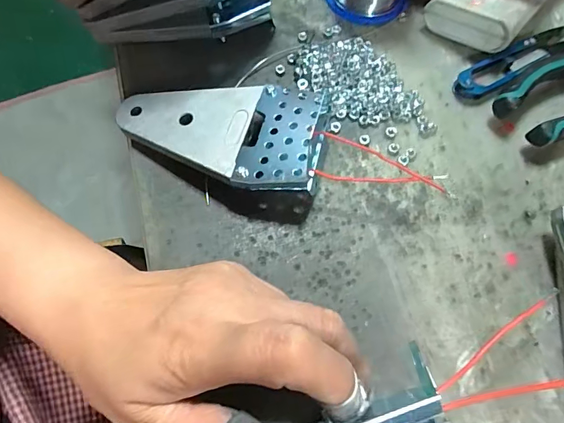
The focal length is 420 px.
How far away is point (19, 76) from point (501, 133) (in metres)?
1.489

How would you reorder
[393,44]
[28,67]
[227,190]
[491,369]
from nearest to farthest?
[491,369]
[227,190]
[393,44]
[28,67]

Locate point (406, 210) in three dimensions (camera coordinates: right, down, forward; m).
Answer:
(0.075, -0.001, 0.255)

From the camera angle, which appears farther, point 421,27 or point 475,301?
point 421,27

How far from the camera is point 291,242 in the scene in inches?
9.62

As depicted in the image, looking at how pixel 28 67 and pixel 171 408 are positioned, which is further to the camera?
pixel 28 67

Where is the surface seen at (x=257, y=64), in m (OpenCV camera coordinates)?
(-0.018, -0.105, 0.298)

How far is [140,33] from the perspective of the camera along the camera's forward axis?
0.297 metres

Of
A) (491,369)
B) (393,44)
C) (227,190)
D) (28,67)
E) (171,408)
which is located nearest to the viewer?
(171,408)

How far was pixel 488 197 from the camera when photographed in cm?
26.0

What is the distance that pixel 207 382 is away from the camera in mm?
144

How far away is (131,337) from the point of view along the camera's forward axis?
0.532 ft

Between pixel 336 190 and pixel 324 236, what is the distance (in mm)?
32

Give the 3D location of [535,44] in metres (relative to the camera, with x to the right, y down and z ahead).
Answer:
(0.183, -0.120, 0.309)

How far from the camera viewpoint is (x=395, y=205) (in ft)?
0.841

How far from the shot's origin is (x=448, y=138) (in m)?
0.280

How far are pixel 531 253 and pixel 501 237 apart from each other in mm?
18

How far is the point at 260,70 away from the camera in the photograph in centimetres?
29.7

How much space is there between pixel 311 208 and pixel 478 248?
0.098 m

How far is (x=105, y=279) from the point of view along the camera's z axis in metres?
0.195

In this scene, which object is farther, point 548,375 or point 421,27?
point 421,27

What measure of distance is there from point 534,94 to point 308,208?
0.594ft

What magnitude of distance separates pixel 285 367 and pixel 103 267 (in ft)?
0.376
